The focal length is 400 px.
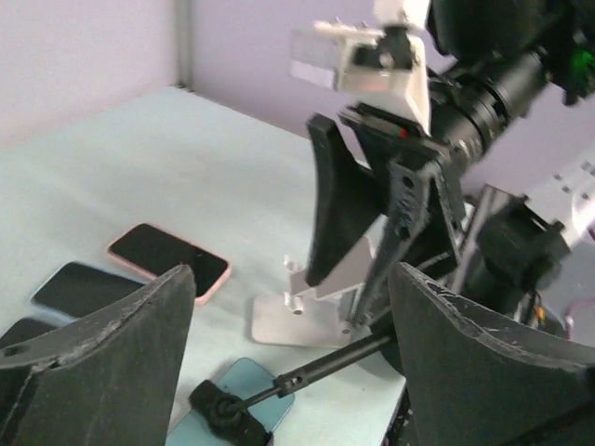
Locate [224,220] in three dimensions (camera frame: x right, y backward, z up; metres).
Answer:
(-0.107, -0.584, 0.003)

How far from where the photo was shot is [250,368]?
15.70 inches

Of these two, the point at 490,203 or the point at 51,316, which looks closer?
the point at 51,316

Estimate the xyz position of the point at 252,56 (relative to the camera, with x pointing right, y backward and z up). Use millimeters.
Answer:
(-98, -862, 361)

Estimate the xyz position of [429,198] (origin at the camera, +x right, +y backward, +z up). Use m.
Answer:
(0.069, -0.209, 0.013)

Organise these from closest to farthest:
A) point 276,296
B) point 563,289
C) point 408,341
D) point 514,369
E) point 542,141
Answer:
point 514,369 < point 408,341 < point 276,296 < point 563,289 < point 542,141

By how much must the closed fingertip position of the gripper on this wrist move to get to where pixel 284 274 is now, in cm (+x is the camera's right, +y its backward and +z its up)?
(-1.3, -37.1, -4.9)

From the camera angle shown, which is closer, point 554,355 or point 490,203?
point 554,355

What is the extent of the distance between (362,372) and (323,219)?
0.231 meters

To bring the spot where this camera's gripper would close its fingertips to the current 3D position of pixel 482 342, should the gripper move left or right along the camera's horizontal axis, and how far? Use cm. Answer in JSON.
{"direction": "right", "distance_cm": 3.9}

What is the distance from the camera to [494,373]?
70 mm

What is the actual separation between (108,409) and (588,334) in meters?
0.609

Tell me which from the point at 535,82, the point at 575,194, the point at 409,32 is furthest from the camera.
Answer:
the point at 575,194

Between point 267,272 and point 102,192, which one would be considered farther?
point 102,192

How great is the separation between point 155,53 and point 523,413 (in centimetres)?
97.0

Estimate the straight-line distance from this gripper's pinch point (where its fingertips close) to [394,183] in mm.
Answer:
91

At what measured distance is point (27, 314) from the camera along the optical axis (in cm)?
42.4

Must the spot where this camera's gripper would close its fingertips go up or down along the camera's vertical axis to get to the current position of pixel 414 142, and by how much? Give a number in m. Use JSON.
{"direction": "up", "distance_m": 0.060}

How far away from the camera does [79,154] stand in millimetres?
659

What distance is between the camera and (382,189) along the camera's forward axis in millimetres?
270

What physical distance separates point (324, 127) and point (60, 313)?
35.4 cm

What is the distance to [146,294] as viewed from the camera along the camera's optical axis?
10.8cm

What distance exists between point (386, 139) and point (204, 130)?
2.042ft

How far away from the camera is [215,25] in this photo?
87.1cm

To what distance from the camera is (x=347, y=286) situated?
1.255 ft

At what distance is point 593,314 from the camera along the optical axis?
0.540 meters

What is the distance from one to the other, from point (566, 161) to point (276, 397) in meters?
0.617
